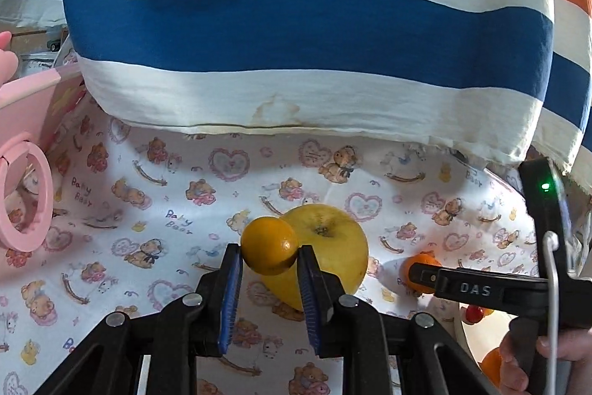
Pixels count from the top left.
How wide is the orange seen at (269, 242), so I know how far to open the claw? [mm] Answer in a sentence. My estimate is 27mm.
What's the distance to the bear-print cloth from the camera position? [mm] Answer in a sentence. I'd estimate 249mm.
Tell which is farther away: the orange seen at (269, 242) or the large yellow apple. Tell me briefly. Probably the large yellow apple.
